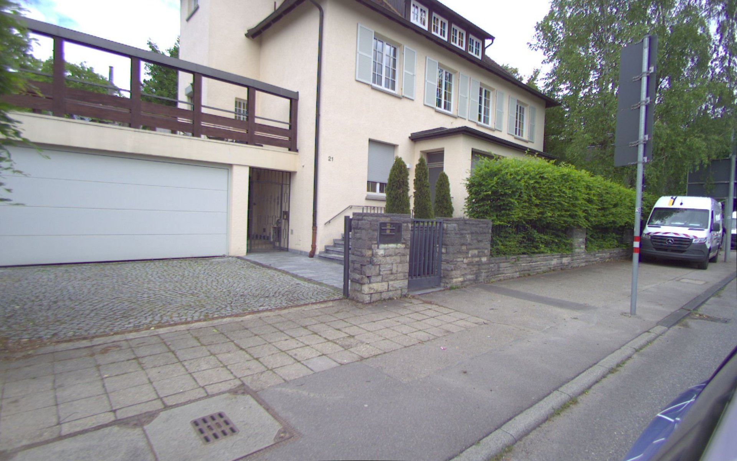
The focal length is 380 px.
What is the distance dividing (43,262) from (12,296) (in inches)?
120

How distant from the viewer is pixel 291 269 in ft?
29.8

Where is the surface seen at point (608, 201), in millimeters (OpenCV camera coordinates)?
(7957, -786, 12373)

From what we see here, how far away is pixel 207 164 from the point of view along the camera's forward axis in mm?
10425

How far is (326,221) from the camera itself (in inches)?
440

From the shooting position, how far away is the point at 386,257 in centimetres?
641

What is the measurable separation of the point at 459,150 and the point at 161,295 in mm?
9422

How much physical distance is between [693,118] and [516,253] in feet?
56.7

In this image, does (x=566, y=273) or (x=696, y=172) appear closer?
(x=566, y=273)

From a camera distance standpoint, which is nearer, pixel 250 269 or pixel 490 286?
pixel 490 286

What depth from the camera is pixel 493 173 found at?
8823 mm

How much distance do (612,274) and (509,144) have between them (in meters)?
5.45

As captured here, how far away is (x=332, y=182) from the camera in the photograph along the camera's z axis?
1132cm

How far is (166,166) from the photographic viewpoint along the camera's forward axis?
32.0 feet

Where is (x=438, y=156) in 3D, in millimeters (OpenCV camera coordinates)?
(2645, -2338, 13406)

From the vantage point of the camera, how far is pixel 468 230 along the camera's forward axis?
7956 millimetres

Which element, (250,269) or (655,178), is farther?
(655,178)

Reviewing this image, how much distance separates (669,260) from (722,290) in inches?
277

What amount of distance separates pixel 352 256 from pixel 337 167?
552 centimetres

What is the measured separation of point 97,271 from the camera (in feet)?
24.9

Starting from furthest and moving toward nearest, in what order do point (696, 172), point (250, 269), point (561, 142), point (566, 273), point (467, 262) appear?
1. point (561, 142)
2. point (696, 172)
3. point (566, 273)
4. point (250, 269)
5. point (467, 262)

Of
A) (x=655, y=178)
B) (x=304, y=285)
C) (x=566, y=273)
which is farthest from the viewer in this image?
(x=655, y=178)

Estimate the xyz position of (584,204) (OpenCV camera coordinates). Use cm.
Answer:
(660, -63, 1139)
